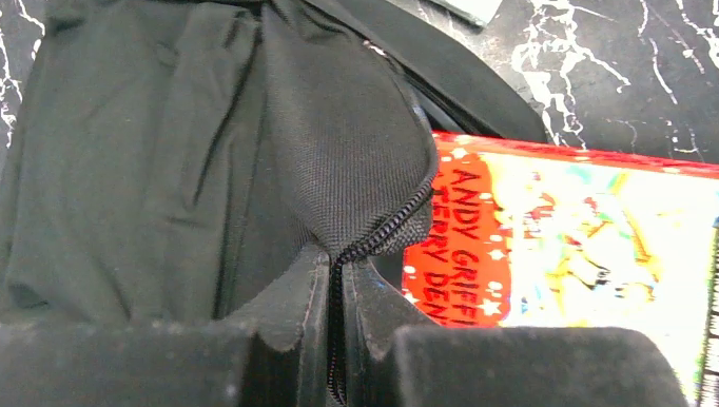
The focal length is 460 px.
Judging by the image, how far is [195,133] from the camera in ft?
1.110

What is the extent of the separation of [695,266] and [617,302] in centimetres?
3.3

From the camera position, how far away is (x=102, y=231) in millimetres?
343

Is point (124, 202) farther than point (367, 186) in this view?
Yes

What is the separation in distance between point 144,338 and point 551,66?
38.0 centimetres

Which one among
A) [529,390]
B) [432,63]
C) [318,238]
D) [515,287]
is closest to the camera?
[529,390]

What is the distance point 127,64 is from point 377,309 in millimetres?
349

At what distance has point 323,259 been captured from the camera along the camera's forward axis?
0.383 ft

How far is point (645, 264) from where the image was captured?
19.8cm

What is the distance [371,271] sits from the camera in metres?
0.107

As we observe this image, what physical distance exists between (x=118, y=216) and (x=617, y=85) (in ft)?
1.308

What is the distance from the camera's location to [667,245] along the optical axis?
19.4 centimetres

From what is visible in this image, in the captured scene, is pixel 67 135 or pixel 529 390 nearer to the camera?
pixel 529 390

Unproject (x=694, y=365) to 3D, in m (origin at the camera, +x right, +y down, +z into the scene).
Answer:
(0.143, 0.069, 0.200)

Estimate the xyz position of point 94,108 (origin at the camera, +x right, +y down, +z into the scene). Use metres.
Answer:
(-0.212, -0.076, 0.351)

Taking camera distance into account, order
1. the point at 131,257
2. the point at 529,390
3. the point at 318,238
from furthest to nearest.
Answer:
the point at 131,257, the point at 318,238, the point at 529,390

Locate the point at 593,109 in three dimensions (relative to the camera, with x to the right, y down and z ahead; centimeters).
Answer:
(18.2, -7.4, 35.8)

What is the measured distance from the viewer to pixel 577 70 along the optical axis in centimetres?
35.5

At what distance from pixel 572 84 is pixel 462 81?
112 millimetres

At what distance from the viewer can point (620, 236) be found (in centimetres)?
19.8

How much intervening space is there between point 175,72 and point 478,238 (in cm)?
26.3

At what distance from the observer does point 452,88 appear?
299 millimetres
